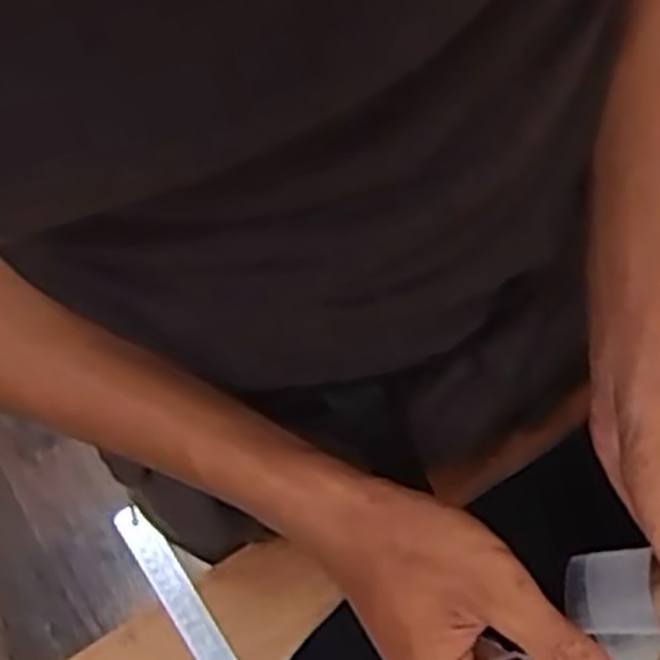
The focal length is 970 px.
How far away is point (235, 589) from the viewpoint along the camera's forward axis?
0.699 metres

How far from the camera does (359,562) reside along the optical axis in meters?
0.357

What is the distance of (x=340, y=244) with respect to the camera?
0.363 metres

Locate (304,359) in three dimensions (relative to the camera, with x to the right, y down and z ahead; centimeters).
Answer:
(-1.0, 1.4, 41.7)

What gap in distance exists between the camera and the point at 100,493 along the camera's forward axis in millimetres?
1581

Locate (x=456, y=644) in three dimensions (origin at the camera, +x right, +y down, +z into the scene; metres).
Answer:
(0.047, 0.117, 0.344)

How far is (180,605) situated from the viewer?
27.58 inches

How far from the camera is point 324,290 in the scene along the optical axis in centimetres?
37.8

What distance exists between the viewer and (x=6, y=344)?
1.433 ft

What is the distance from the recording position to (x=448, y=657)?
1.119 feet

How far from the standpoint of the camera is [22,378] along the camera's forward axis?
1.418 ft

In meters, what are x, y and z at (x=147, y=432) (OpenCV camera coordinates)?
(-0.075, 0.044, 0.409)
